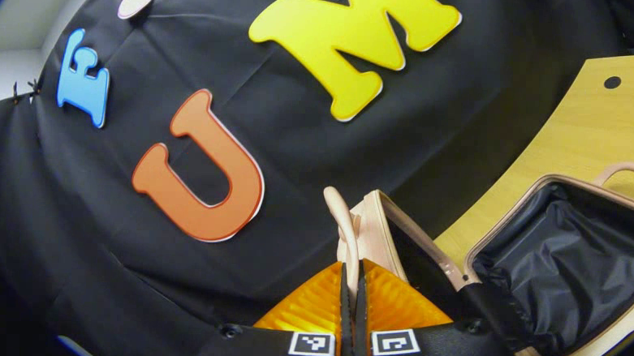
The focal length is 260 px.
sensor-to-spot at (257, 59) distance ... 410 millimeters
the spot at (307, 322) vs the spot at (467, 182) farther ... the spot at (467, 182)
the spot at (517, 211) distance from lens ... 333 millimeters
front-most of the spot at (457, 147), the spot at (372, 330) ... the spot at (372, 330)
depth at the spot at (221, 307) ... 551 millimeters
distance from the spot at (307, 322) to the spot at (467, 182) ... 488 millimeters
